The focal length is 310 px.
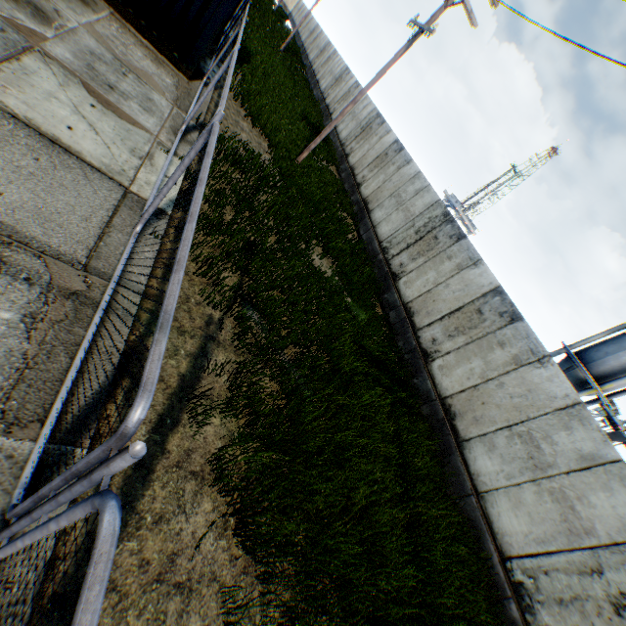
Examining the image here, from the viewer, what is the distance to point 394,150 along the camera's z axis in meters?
16.1

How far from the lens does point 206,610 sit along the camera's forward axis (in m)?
3.12

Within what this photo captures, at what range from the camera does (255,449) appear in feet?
14.7

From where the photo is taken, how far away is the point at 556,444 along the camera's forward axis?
6.89m

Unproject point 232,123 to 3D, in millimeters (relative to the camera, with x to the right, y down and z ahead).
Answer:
(-2685, -6297, 10414)

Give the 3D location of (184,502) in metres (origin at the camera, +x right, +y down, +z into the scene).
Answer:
(-1.42, 2.10, 3.47)

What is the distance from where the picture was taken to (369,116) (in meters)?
19.6

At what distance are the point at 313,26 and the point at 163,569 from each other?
184 ft

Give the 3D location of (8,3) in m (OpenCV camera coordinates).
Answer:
(-5.02, -5.10, 5.16)

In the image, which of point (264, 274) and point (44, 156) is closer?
point (44, 156)

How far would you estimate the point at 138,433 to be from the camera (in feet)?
11.4

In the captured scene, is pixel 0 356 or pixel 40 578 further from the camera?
pixel 0 356

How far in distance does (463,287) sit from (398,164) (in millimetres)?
8325

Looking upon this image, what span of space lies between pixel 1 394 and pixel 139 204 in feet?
11.2

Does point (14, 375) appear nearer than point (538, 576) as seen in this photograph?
Yes

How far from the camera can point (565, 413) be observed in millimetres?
7008

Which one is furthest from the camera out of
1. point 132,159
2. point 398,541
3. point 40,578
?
point 132,159

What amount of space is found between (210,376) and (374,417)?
11.7 feet

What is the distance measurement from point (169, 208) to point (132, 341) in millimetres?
2725

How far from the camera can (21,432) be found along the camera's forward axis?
8.65 feet

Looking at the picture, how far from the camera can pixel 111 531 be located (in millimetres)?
1054

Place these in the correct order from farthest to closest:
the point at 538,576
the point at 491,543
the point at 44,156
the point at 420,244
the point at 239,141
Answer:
the point at 420,244 > the point at 239,141 > the point at 491,543 > the point at 538,576 > the point at 44,156

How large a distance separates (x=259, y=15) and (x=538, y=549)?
39.2 metres
